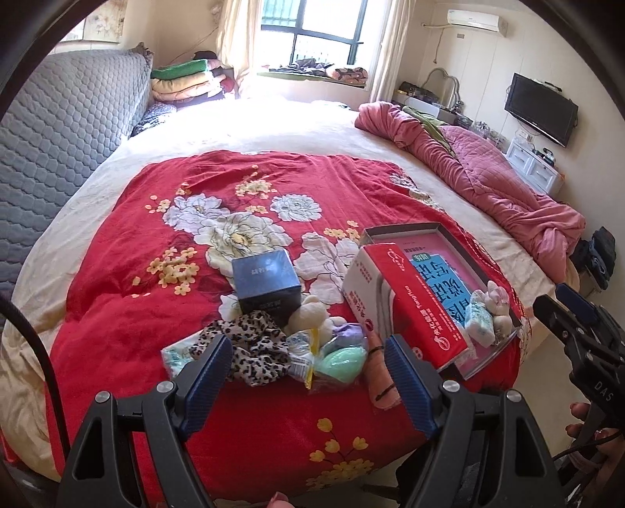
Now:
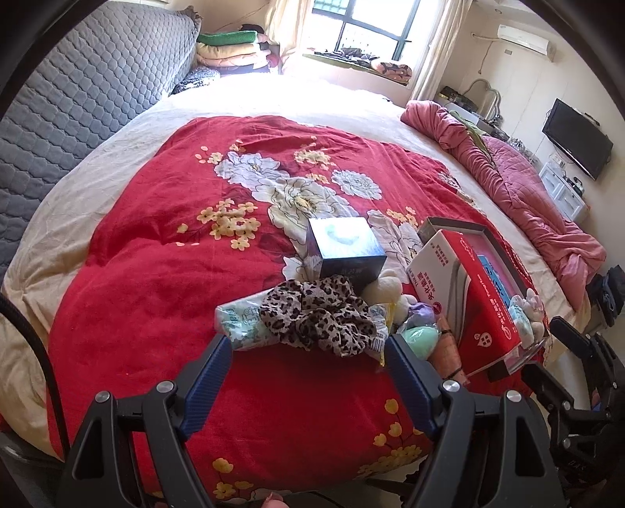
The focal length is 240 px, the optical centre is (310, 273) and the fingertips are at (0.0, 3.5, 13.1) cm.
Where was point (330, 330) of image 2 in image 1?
[241, 364]
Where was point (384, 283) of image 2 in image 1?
[305, 310]
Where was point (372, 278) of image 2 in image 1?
[296, 306]
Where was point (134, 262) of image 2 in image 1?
[100, 317]
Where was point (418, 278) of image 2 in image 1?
[350, 296]
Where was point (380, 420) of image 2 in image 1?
[314, 438]
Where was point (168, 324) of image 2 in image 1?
[130, 366]
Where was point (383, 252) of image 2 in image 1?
[303, 280]
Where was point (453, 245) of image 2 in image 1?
[377, 259]
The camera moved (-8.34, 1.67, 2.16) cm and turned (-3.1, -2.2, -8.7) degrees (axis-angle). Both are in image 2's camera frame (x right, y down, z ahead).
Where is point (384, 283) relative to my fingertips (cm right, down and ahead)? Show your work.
In image 1: (305, 310)
Lens distortion: small
Without the rotation = (305, 310) rotated by (3.1, 2.2, 8.7) degrees = (310, 296)
Disparity in x = 310 - 384 = -74 px
Pixels from centre = 310 - 310 = 0 px
Depth = (focal length * move right - pixels from centre * move ahead) / disparity = (240 * (-8.34) - 0 * 2.16) / (-74) = (-2001.6 - 0) / (-74) = -2001.6 / (-74) = 27.0 cm
Right of the camera ~ 8.6 cm
Down from the camera ~ 1.1 cm
From the fingertips = (right, down, depth) - fingertips = (8.6, 1.1, 27.0) - (0.0, 3.5, 13.1) = (8.6, -2.4, 13.9) cm
Is that point where the fingertips would close? no
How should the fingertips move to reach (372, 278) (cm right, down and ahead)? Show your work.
In image 1: (296, 306)
Lens distortion: small
Without the rotation = (296, 306) rotated by (3.1, 2.2, 8.7) degrees = (301, 291)
Disparity in x = 301 - 372 = -71 px
Pixels from centre = 301 - 310 = -9 px
Depth = (focal length * move right - pixels from centre * move ahead) / disparity = (240 * (-8.34) - (-9) * 2.16) / (-71) = (-2001.6 - (-19.44)) / (-71) = -1982.16 / (-71) = 27.9 cm
Right of the camera ~ 7.4 cm
Down from the camera ~ 0.5 cm
From the fingertips = (right, down, depth) - fingertips = (7.4, 0.5, 27.9) - (0.0, 3.5, 13.1) = (7.4, -3.0, 14.8) cm
Is that point where the fingertips would close? no
